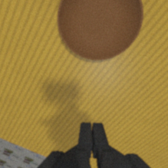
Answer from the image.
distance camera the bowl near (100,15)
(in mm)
around 319 mm
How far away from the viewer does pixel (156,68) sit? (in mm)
around 375 mm
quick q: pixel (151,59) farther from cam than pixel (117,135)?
no
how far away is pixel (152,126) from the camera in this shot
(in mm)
around 464 mm
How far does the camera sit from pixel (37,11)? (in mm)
around 322 mm
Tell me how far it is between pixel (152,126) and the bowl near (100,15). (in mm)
around 299 mm
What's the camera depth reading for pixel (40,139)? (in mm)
around 513 mm
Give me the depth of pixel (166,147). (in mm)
around 503 mm
